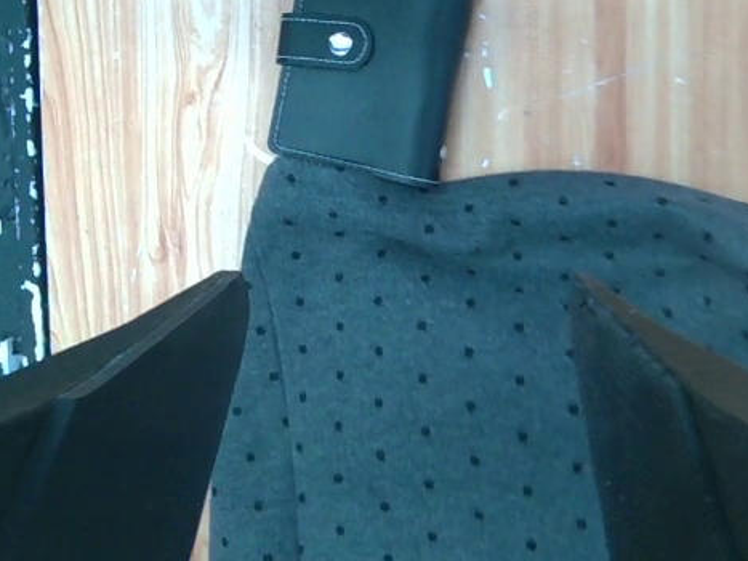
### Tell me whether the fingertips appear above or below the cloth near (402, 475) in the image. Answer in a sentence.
In the image, the fingertips are above the cloth near (402, 475).

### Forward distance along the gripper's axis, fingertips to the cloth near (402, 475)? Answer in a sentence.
To be level with the cloth near (402, 475), the gripper must still advance 15 millimetres.

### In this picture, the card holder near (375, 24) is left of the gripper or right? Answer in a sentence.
Relative to the gripper, the card holder near (375, 24) is on the left.

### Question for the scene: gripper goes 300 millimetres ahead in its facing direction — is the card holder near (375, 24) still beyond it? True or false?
false

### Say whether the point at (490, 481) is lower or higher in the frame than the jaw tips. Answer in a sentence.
In the frame, the point at (490, 481) appears lower than the jaw tips.

